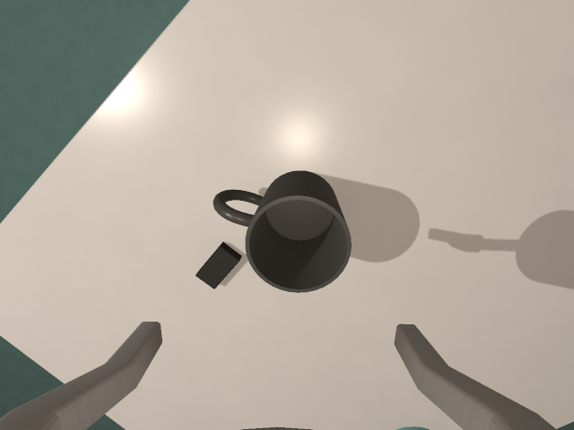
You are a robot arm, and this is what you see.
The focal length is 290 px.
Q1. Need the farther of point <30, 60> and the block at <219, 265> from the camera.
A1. point <30, 60>

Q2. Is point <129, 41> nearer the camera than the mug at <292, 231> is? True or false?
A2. false

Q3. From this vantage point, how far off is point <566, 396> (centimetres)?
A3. 35.9 cm

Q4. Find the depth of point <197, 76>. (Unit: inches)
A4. 10.5 in

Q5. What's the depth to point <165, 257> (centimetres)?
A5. 33.0 cm

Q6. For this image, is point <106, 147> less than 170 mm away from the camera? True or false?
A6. false

